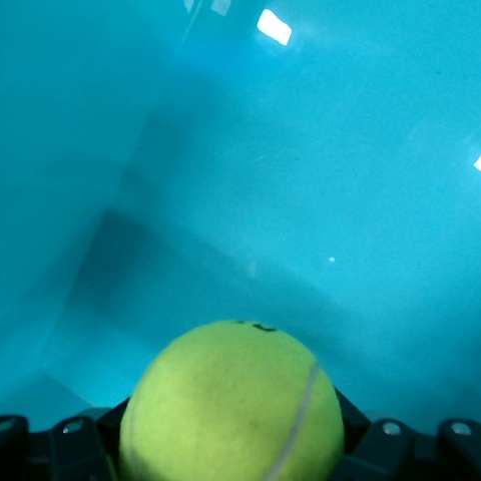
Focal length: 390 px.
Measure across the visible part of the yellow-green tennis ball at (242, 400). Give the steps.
Real size ≈ 6.0 cm
Opposite edges: (129, 400), (337, 400)
Apparent size = 337 − 129 = 208 px
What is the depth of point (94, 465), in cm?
8.8
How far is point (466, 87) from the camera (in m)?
0.160
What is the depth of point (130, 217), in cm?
19.8
